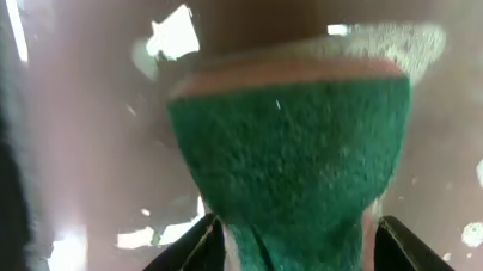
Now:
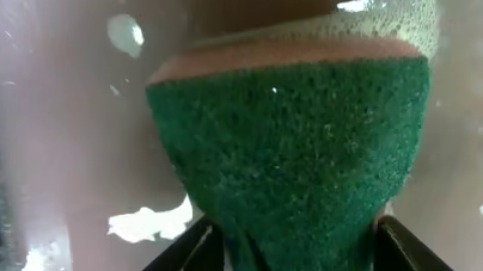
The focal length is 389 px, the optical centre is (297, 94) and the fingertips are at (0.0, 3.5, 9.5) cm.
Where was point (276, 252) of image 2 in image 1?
[279, 245]
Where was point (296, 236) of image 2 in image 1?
[296, 230]
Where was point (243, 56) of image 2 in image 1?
[250, 74]
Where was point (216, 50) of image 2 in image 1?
[227, 68]
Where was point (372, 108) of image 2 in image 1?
[361, 120]
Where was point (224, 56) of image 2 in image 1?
[233, 74]
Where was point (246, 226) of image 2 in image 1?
[252, 221]
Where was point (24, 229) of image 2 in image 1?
[51, 224]
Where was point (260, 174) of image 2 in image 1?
[265, 176]
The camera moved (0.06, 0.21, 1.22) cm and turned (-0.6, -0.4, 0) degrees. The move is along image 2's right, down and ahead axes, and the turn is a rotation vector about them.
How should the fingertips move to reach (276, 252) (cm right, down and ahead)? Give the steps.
Same point in image 1: (279, 245)
Lens distortion: small
Corrected for the turn = (279, 245) rotated by (0.6, 0.4, 0) degrees = (282, 240)
Parallax in y = 240 − 252 = -12 px
Pixels from centre = 240 − 94 = 146 px
Depth = (focal length × move down − pixels from centre × move ahead) / parallax = (389 × 0.21 − 146 × 1.22) / (-12) = (81.69 − 178.12) / (-12) = -96.43 / (-12) = 8.0 cm
Right of the camera = (x − centre x) × depth / focal length = (276 − 297) × 8.0 / 389 = -0.4 cm
Down from the camera = (y − centre y) × depth / focal length = (252 − 94) × 8.0 / 389 = 3.2 cm
Offset = (right, down, depth) − fingertips = (-0.4, 3.2, 8.0) − (0.0, 3.5, 9.5) = (-0.4, -0.3, -1.5) cm
If I closed now, would that point be between the fingertips? yes
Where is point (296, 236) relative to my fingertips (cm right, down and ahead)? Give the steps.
Same point in image 1: (296, 230)
Lens distortion: small, but the point shifts too little to triangulate reliably
Depth by eye ≈ 7.9 cm
Right of the camera = (x − centre x) × depth / focal length = (296 − 297) × 7.9 / 389 = 0.0 cm
Down from the camera = (y − centre y) × depth / focal length = (236 − 94) × 7.9 / 389 = 2.9 cm
Offset = (right, down, depth) − fingertips = (0.0, 2.9, 7.9) − (0.0, 3.5, 9.5) = (0.0, -0.6, -1.6) cm
If I closed now, would that point be between the fingertips? maybe
